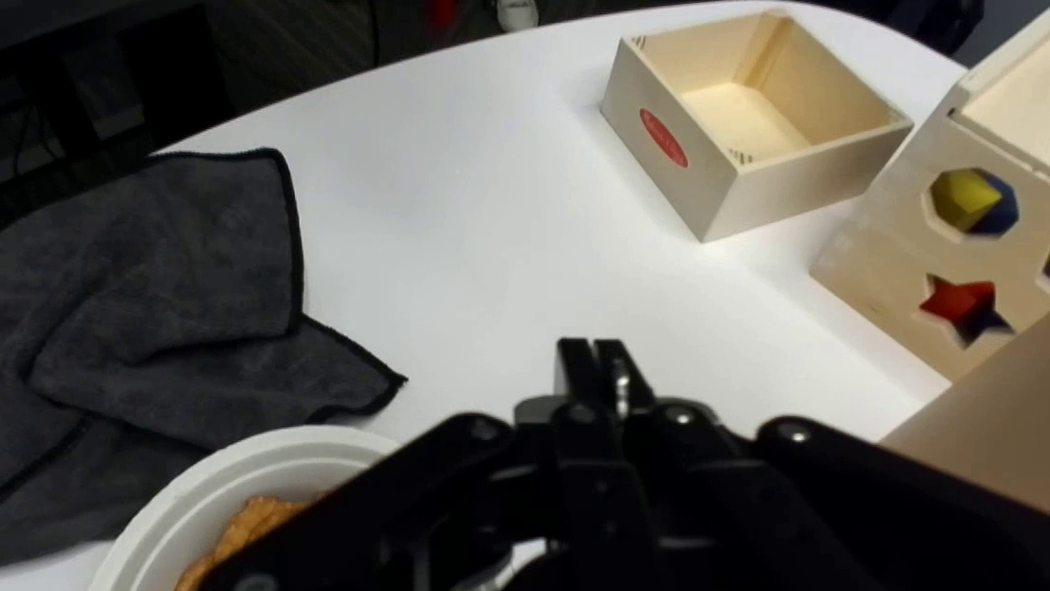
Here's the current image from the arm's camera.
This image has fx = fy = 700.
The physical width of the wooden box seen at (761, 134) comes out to 149 millimetres.
